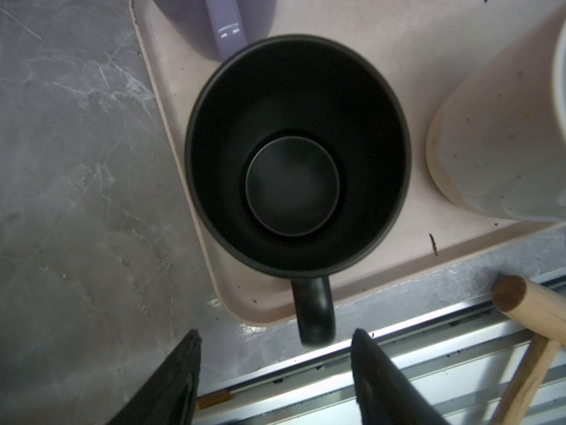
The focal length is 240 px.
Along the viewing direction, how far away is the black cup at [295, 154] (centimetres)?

Estimated at 16.9 cm.

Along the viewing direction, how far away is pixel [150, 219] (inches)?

It's roughly 7.4 in from the lens.

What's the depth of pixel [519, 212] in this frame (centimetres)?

12.2 cm or so.

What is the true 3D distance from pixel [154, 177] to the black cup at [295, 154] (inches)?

The distance is about 4.5 in.

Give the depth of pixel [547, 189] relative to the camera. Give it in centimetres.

Estimated at 9.9 cm.

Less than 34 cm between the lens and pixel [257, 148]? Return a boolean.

True

